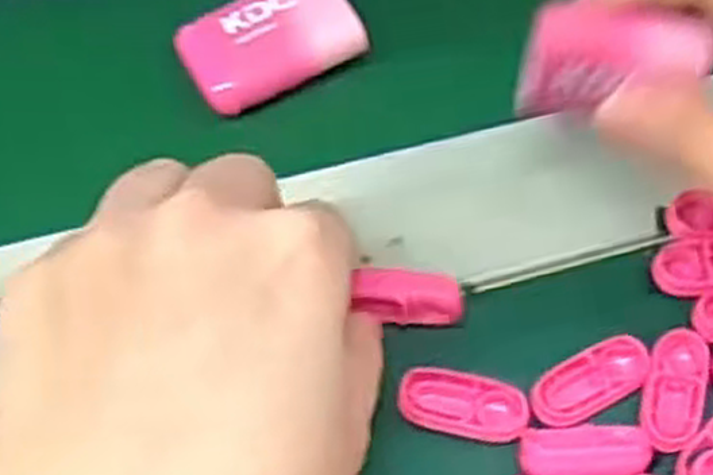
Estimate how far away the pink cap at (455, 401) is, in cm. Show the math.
Opposite edges: (397, 393), (530, 418)
Real size ≈ 3.5 cm
Apparent size = √((530 − 397)² + (418 − 393)²) = 135 px
Focal length ≈ 1070 px
Distance from the camera = focal length × real size ÷ apparent size = 1070 × 3.5 ÷ 135 = 27.7 cm
